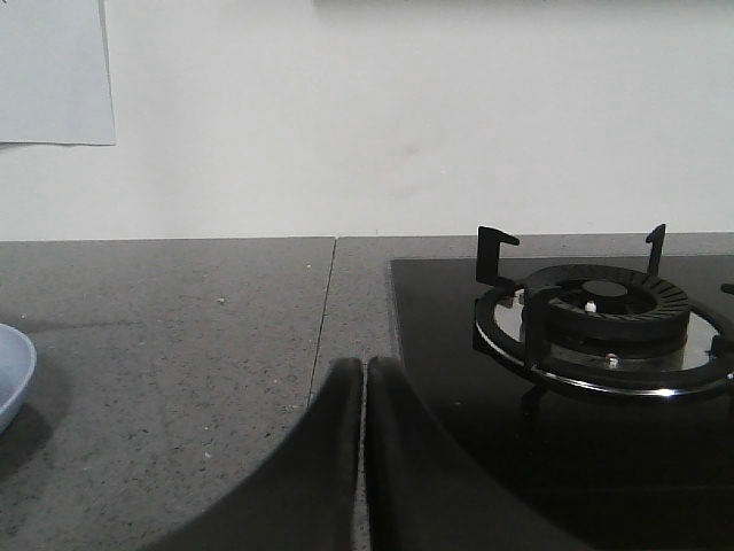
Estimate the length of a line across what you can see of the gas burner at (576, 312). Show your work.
Real size ~ 17.4 cm
Opposite edges: (475, 312), (715, 312)
Size in pixels = 715 - 475 = 240 px
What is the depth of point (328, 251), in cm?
64.0
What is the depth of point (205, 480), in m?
0.274
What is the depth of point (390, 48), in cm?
61.9
